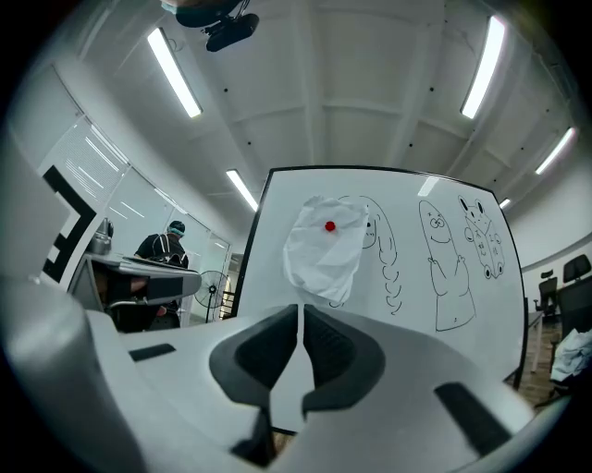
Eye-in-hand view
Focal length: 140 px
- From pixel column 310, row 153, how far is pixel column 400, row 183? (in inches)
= 106.6
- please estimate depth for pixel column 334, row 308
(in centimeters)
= 31.8
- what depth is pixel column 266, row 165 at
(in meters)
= 3.096
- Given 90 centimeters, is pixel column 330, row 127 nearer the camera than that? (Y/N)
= N.
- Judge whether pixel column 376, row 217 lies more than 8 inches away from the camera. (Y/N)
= Y.
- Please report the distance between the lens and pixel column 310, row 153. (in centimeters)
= 267.8
